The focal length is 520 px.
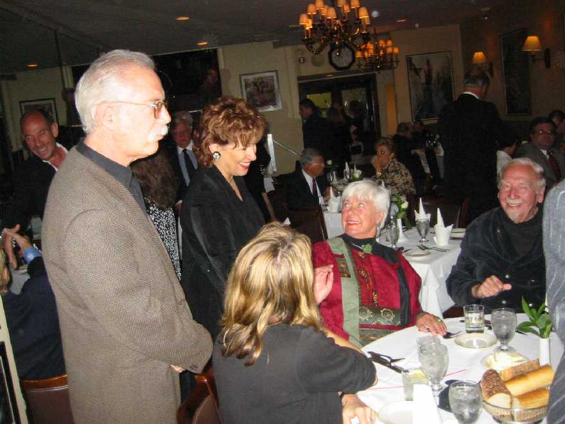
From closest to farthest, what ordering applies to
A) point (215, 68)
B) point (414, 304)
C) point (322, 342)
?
point (322, 342)
point (414, 304)
point (215, 68)

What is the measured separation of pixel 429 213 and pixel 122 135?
308 cm

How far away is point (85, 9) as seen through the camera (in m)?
6.30

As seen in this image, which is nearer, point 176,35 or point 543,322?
point 543,322

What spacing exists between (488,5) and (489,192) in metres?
7.15

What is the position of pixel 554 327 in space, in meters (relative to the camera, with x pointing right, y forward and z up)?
(0.52, 1.00, -0.22)

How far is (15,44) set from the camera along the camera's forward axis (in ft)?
22.0

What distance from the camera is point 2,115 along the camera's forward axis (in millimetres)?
6012

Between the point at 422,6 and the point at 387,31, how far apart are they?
2.92 m

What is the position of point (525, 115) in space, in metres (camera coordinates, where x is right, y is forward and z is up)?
(4.60, 9.92, 1.82)

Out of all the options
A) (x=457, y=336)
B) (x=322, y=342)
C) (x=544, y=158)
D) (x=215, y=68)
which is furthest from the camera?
(x=215, y=68)

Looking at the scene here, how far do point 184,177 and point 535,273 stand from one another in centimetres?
389

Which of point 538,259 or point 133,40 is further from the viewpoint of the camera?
point 133,40

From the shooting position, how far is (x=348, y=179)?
6.87 m

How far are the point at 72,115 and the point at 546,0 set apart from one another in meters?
7.80

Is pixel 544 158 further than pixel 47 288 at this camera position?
Yes

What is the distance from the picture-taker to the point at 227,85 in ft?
36.7

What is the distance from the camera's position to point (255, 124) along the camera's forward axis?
7.55ft

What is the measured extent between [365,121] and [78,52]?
7.42 meters

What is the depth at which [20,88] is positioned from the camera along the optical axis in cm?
722

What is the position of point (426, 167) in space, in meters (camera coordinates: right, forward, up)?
(2.52, 9.15, 0.77)

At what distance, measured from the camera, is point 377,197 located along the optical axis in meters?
2.66

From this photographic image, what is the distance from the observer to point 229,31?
30.4 ft
